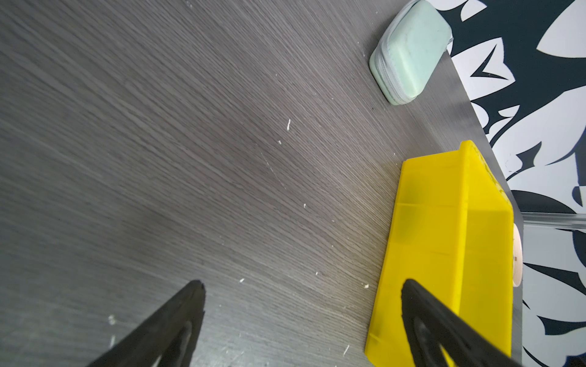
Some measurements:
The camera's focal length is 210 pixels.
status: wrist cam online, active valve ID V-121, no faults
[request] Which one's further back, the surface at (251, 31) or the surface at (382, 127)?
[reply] surface at (382, 127)
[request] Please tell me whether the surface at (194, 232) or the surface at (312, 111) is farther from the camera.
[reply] surface at (312, 111)
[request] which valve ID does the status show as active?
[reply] The active valve ID is V-121.
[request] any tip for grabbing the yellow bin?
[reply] Grip it by the rim
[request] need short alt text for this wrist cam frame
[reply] Tabletop beside black-and-white leaf-patterned fabric
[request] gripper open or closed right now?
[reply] Open
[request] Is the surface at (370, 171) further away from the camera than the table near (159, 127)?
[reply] yes
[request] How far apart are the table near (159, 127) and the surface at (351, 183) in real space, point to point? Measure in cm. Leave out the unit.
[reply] 17.2
